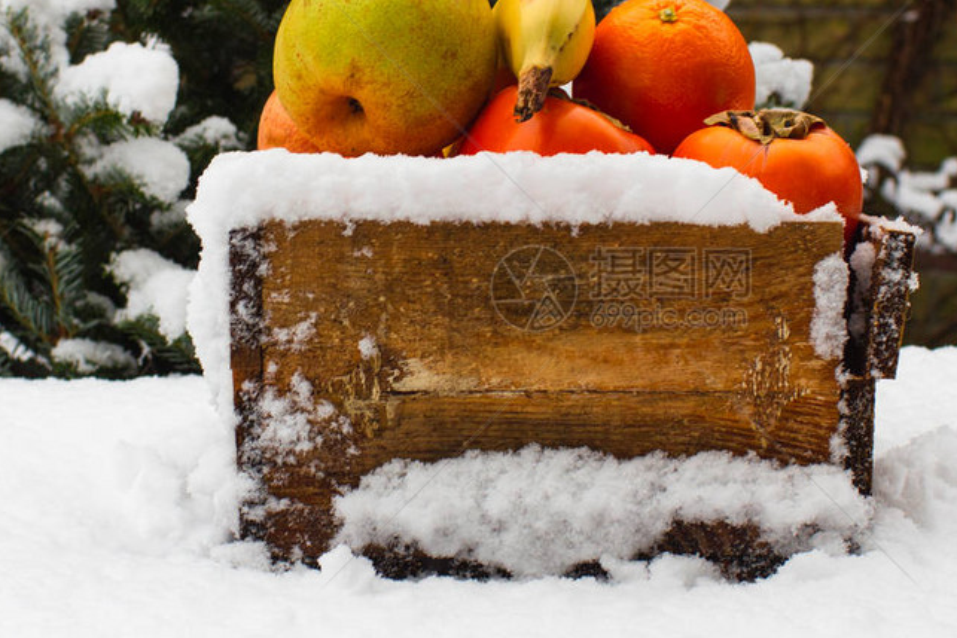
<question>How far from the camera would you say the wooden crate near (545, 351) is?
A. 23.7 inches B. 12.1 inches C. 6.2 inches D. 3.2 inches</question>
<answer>A</answer>
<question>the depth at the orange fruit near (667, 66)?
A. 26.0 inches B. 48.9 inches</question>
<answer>A</answer>
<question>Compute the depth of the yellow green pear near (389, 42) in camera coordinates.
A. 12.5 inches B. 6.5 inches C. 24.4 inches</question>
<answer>C</answer>
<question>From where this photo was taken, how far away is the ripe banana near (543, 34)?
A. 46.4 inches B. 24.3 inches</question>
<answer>B</answer>
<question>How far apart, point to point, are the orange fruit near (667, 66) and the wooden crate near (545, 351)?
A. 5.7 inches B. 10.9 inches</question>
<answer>A</answer>
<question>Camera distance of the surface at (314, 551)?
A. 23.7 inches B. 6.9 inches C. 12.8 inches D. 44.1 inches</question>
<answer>A</answer>
